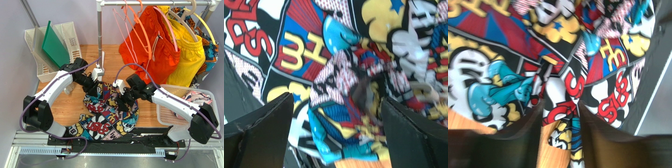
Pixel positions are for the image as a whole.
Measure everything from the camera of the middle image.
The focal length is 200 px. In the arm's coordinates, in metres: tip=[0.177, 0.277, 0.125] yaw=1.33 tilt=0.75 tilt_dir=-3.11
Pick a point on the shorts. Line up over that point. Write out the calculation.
Shorts: at (364, 60)
Spot straight below the gripper: (348, 88)
Error right in the image ≈ 0.013 m
Error up in the image ≈ 0.027 m
Image right, in the arm's axes = (cos(yaw), sin(yaw)) = (cos(1.33), sin(1.33)) = (0.238, 0.971)
Image up, in the arm's axes = (-sin(yaw), cos(yaw)) = (-0.971, 0.238)
Move = error right × image right + error up × image up = 0.013 × (0.238, 0.971) + 0.027 × (-0.971, 0.238) = (-0.023, 0.019) m
New position = tip + move = (0.177, 0.277) + (-0.023, 0.019) = (0.154, 0.296) m
Distance to move = √((-0.023)² + 0.019²) = 0.030 m
Already lined up (within 0.02 m)? 0.030 ≥ 0.02, so no
